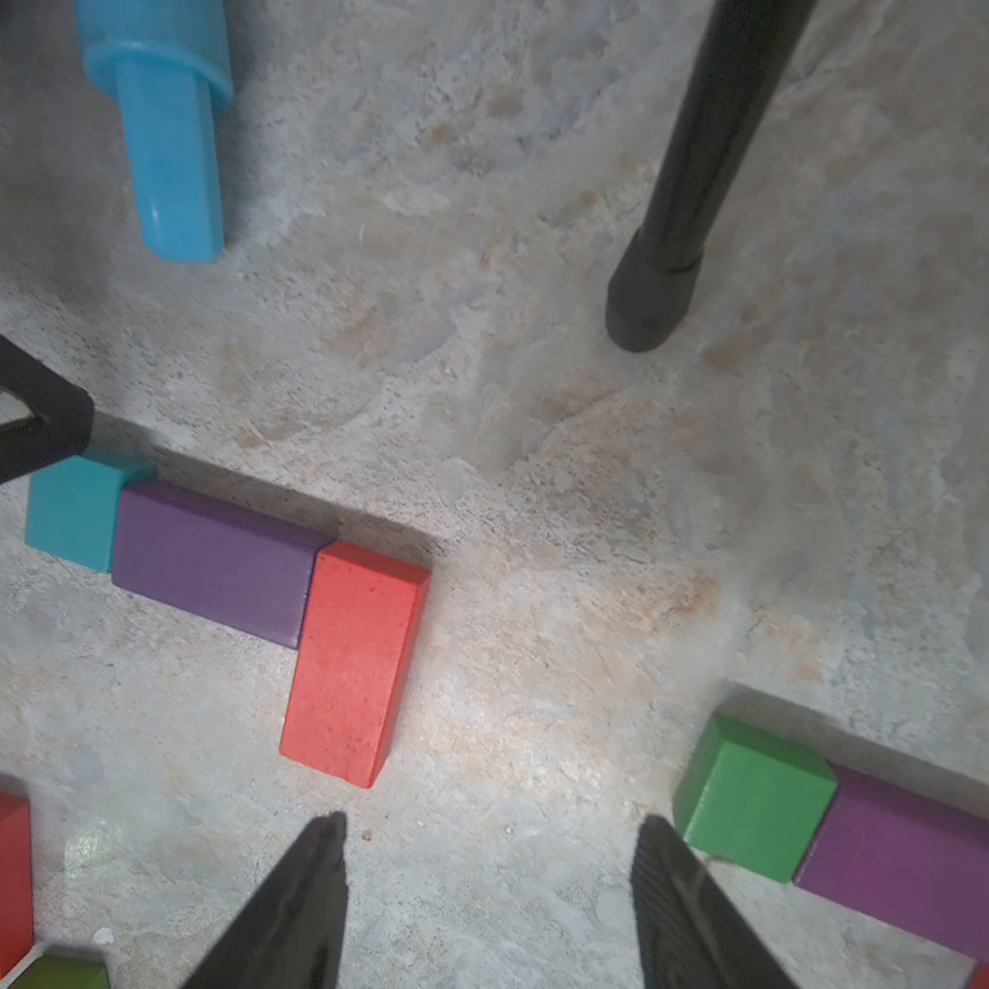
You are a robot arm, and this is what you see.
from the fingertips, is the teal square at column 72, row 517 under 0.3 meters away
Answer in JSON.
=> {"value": true}
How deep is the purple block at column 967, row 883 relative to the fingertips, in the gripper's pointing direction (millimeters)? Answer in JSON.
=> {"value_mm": 24}
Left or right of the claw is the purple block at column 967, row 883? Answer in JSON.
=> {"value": "right"}
